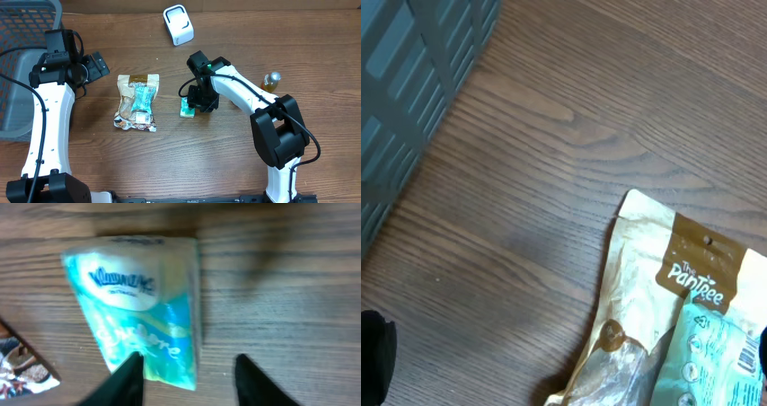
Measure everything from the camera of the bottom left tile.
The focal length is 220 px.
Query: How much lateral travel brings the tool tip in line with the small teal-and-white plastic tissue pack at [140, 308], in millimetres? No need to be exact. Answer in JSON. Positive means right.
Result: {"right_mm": -23}
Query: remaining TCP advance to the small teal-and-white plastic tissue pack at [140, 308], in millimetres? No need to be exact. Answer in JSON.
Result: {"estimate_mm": 8}
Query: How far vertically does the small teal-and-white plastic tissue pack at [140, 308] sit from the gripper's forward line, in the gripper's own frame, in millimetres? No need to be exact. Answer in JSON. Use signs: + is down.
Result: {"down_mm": -23}
